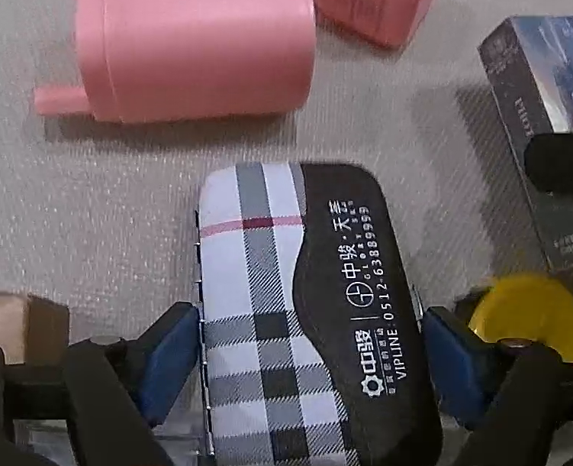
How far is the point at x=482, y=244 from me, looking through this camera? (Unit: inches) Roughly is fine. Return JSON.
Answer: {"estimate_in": 8}
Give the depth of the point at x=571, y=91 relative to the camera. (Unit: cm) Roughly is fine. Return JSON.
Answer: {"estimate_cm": 18}
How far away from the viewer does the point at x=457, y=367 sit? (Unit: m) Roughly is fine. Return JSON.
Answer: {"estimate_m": 0.11}
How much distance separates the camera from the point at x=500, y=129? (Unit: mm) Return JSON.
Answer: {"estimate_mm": 223}
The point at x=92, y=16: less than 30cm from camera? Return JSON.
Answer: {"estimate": true}
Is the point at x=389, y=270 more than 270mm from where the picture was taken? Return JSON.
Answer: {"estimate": false}
